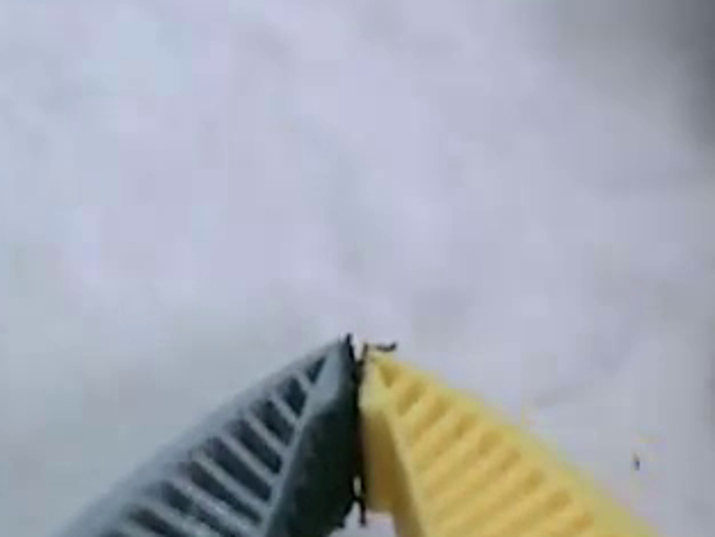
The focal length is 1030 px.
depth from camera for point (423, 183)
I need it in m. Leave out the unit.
0.169
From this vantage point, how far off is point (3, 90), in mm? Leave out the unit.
176
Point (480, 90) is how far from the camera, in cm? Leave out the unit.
17.1
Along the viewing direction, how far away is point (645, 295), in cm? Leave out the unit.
16.2
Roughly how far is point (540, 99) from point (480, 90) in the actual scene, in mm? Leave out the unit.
10
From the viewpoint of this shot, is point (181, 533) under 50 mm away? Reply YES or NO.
NO.
